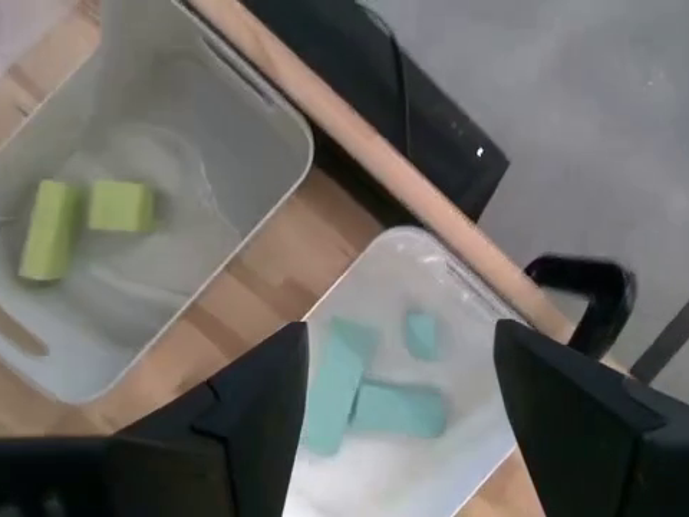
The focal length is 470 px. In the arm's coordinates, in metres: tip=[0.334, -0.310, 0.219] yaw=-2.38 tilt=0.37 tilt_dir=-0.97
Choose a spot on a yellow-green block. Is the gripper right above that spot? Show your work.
Yellow-green block: pixel (53, 220)
Going straight down, the gripper lands at: (359, 289)
Error right in the picture ≈ -0.194 m
Error up in the picture ≈ 0.044 m
Picture right, in the arm's axes = (cos(yaw), sin(yaw)) = (cos(-2.38), sin(-2.38)) = (-0.724, -0.690)
Picture up, in the arm's axes = (-sin(yaw), cos(yaw)) = (0.690, -0.724)
Move = error right × picture right + error up × picture up = -0.194 × (-0.724, -0.690) + 0.044 × (0.690, -0.724) = (0.171, 0.102) m
New position = tip + move = (0.334, -0.310) + (0.171, 0.102) = (0.505, -0.208) m
Length of the move = √(0.171² + 0.102²) = 0.199 m
Lined up (within 0.02 m)? 0.199 ≥ 0.02, so no
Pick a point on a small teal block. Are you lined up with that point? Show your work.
Small teal block: pixel (398, 410)
Going straight down, the gripper lands at: (359, 289)
Error right in the picture ≈ 0.027 m
Error up in the picture ≈ -0.085 m
Picture right, in the arm's axes = (cos(yaw), sin(yaw)) = (cos(-2.38), sin(-2.38)) = (-0.724, -0.690)
Picture up, in the arm's axes = (-sin(yaw), cos(yaw)) = (0.690, -0.724)
Move = error right × picture right + error up × picture up = 0.027 × (-0.724, -0.690) + (-0.085) × (0.690, -0.724) = (-0.078, 0.043) m
New position = tip + move = (0.334, -0.310) + (-0.078, 0.043) = (0.256, -0.267) m
Length of the move = √((-0.078)² + 0.043²) = 0.089 m
Lined up (within 0.02 m)? 0.089 ≥ 0.02, so no
